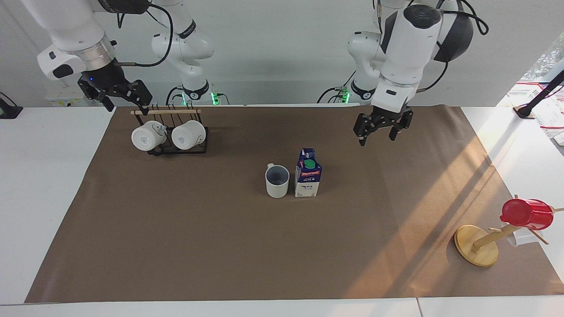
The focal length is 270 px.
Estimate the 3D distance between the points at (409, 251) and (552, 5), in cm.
178.2
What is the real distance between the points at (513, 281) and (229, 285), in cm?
86.5
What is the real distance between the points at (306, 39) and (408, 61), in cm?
123.7
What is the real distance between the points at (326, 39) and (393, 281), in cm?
138.8
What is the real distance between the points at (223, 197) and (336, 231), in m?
0.410
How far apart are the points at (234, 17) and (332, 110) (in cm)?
81.2
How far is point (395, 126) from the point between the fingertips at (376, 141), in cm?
7.3
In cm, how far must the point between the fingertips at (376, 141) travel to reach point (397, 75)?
23.0
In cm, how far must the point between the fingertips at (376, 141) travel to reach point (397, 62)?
26.0
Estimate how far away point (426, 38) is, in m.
0.501
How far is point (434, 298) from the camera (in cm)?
79.4
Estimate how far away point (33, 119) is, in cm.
116.4
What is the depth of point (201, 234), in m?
0.889
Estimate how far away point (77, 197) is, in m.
0.960
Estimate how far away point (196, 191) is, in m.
0.985
